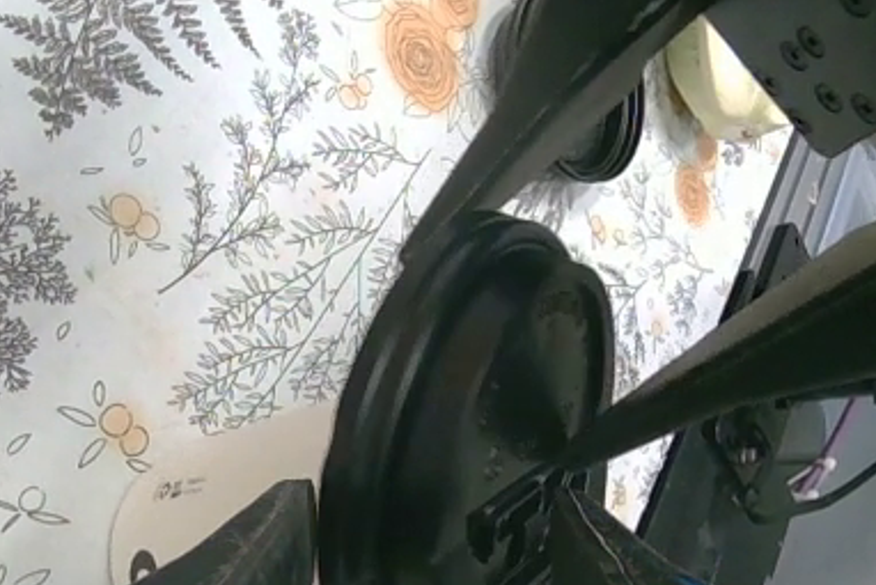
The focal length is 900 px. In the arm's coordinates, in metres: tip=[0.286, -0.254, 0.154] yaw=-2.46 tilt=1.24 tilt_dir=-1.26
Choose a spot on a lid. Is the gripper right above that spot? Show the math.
Lid: at (482, 368)
Spot straight below the gripper: (432, 507)
Gap right in the image ≈ 0.001 m
Gap up in the image ≈ 0.022 m
Image right, in the arm's axes = (cos(yaw), sin(yaw)) = (cos(-2.46), sin(-2.46)) = (-0.777, -0.630)
Image up, in the arm's axes = (-sin(yaw), cos(yaw)) = (0.630, -0.777)
Move = gap right × image right + gap up × image up = 0.001 × (-0.777, -0.630) + 0.022 × (0.630, -0.777) = (0.013, -0.018) m
New position = tip + move = (0.286, -0.254) + (0.013, -0.018) = (0.299, -0.272) m
Distance to move = √(0.013² + (-0.018)²) = 0.022 m
Lined up (within 0.02 m)? 0.022 ≥ 0.02, so no
